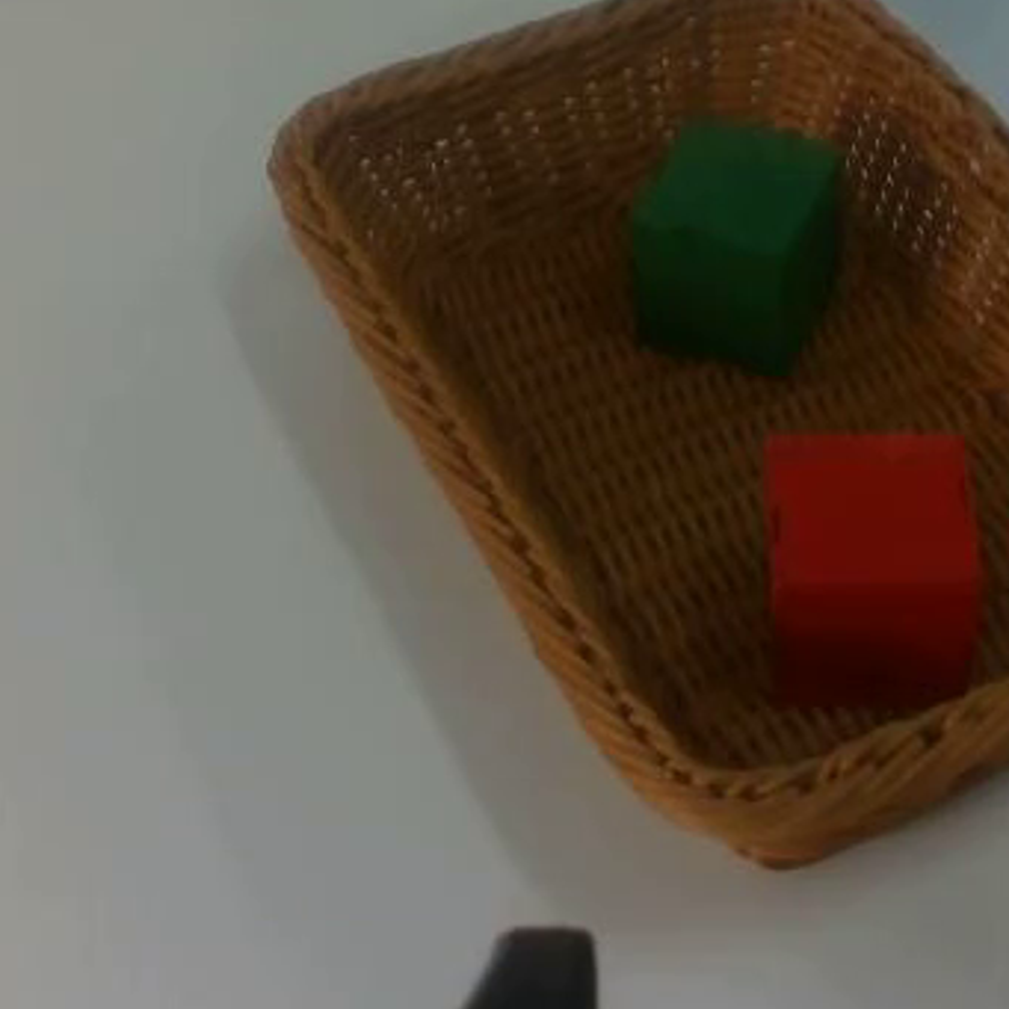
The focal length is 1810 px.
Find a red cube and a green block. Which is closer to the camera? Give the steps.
Red cube: pixel (874, 510), depth ≈ 43.5 cm
Green block: pixel (735, 223), depth ≈ 50.6 cm
Depths: 43.5 < 50.6
Closer: red cube
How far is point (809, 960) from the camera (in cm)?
42.8
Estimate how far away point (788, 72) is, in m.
0.585
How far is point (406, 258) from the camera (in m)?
0.564
